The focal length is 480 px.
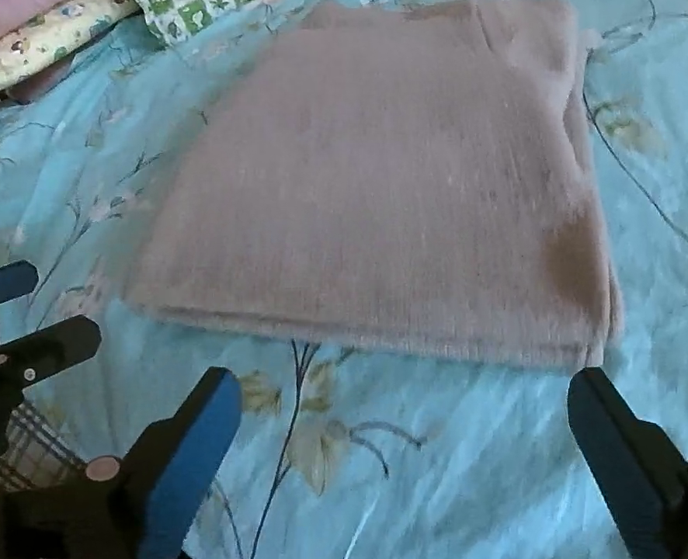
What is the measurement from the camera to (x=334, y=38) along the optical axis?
0.295m

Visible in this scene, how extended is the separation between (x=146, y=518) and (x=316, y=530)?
0.128m

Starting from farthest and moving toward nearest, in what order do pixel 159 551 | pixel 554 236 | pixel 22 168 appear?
1. pixel 22 168
2. pixel 554 236
3. pixel 159 551

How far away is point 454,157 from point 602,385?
5.04 inches

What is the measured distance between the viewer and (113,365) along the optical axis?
259mm

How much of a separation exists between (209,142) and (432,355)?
0.543 feet

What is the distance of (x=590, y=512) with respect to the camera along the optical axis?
0.463 ft

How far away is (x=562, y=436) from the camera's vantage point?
0.526 ft

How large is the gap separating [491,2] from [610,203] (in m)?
0.165

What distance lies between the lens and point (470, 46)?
0.814ft

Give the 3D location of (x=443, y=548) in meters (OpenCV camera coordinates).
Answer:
(0.034, 0.101, 0.156)

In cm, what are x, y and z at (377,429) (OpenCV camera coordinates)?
(1.2, 6.1, 18.8)

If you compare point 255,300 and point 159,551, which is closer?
point 159,551

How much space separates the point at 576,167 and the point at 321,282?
0.381ft

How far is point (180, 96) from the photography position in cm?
44.2

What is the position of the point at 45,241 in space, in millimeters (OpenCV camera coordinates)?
(-259, -27, 354)

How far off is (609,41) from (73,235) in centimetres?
45.8

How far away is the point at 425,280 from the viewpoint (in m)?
0.181

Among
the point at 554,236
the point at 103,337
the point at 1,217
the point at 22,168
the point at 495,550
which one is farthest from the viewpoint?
the point at 22,168

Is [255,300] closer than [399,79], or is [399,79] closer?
[255,300]

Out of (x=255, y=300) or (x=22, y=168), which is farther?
(x=22, y=168)

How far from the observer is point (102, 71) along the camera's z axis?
56.1 centimetres

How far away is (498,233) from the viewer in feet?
0.586
